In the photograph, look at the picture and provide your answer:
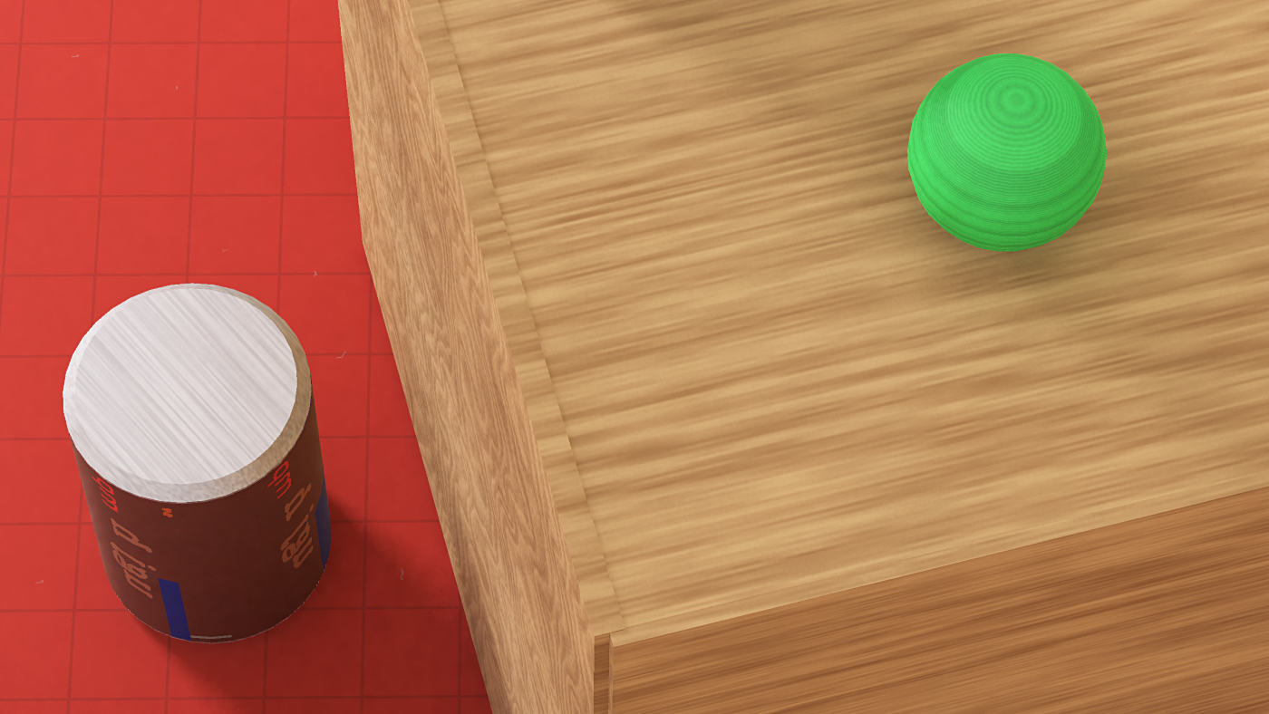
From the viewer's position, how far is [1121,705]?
971 mm

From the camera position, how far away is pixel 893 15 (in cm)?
93.1

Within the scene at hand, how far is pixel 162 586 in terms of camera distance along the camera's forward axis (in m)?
1.16

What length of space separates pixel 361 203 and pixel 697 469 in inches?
15.08

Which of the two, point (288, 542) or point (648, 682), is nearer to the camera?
point (648, 682)

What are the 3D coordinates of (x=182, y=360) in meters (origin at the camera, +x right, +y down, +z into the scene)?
(-0.135, 0.001, 1.121)

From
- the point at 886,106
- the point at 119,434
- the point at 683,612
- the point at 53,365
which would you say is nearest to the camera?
the point at 683,612

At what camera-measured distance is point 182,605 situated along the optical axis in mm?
1168

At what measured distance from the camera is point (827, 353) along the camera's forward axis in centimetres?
88.6

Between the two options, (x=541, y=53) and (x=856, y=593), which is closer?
(x=856, y=593)

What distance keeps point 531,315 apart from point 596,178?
0.136ft

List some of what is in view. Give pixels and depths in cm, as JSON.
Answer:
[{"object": "ball", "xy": [1007, 152], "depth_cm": 86.2}]

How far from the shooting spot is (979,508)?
86.7 cm

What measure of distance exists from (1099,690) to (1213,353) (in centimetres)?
11.3

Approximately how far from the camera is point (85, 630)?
119.9 cm

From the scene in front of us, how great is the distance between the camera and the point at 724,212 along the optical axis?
904 millimetres

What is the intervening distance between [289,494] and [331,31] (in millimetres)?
234

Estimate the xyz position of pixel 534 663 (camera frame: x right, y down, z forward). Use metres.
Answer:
(-0.027, 0.082, 1.008)
